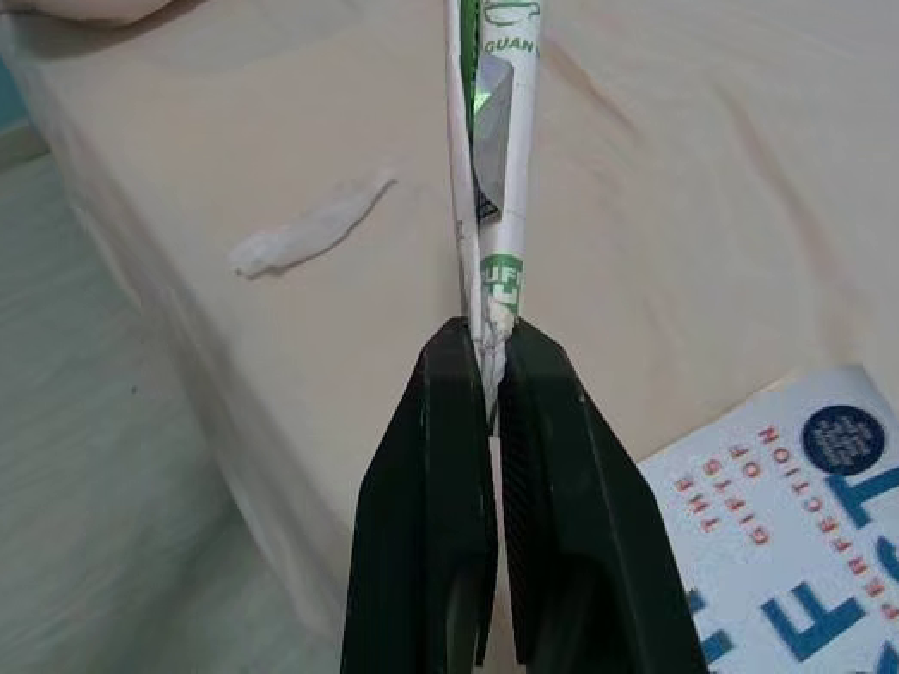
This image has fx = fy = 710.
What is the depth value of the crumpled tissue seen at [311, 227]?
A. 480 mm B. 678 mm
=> A
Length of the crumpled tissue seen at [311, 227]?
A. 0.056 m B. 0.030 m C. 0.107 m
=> C
